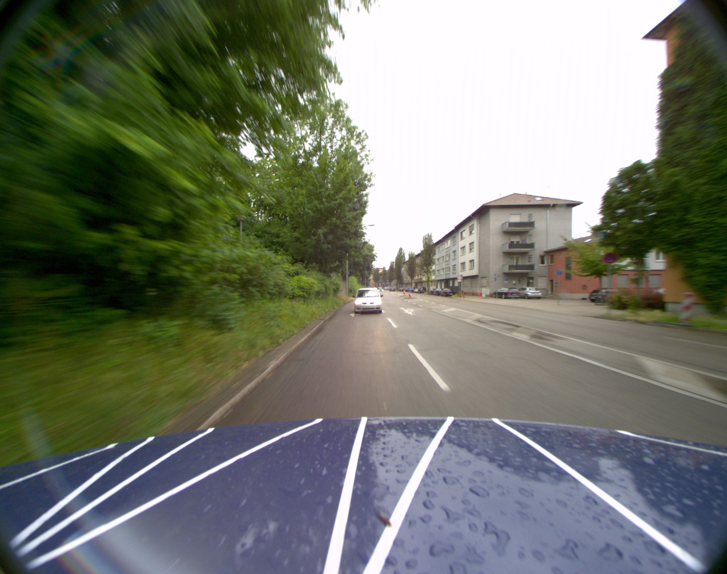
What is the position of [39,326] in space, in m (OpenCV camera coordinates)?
(-4.06, 0.46, 3.18)

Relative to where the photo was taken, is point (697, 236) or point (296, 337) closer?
point (296, 337)

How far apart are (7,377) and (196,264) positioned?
2.43m

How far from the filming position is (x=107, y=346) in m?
3.45

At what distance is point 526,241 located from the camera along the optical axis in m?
36.2

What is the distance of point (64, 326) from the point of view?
11.4 feet

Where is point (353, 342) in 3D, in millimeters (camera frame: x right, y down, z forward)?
(-356, 1621, 7822)

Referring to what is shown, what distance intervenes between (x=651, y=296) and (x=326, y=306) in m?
18.8

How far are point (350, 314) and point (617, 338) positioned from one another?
12.1 m

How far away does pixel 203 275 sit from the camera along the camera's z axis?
508 cm

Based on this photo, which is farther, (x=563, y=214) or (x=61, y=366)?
(x=563, y=214)

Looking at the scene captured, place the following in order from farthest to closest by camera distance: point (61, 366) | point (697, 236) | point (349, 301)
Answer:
1. point (349, 301)
2. point (697, 236)
3. point (61, 366)

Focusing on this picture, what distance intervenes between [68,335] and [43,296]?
564 mm

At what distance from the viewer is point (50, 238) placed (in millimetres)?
2893

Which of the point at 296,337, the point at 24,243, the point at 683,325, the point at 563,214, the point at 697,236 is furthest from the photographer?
the point at 563,214

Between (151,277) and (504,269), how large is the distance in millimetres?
39599

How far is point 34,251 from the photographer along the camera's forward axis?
111 inches

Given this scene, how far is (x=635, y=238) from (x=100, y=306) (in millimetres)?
18048

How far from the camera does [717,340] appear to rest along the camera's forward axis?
8385 mm

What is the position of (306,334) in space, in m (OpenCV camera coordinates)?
(-2.03, 1.55, 8.85)

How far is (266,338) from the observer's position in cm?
649

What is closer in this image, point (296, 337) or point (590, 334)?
point (296, 337)

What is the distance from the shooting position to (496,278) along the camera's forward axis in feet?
120
